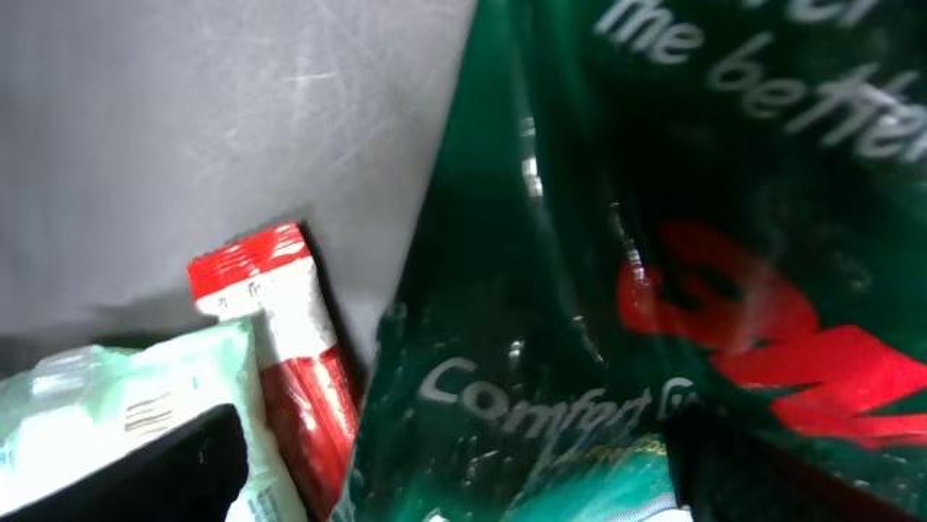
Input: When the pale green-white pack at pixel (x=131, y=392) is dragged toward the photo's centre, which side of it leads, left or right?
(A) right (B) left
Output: A
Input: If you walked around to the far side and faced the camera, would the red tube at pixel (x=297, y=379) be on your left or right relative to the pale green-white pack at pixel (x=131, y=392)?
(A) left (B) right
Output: A
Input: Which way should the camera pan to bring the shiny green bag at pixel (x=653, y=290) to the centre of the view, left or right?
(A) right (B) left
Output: A
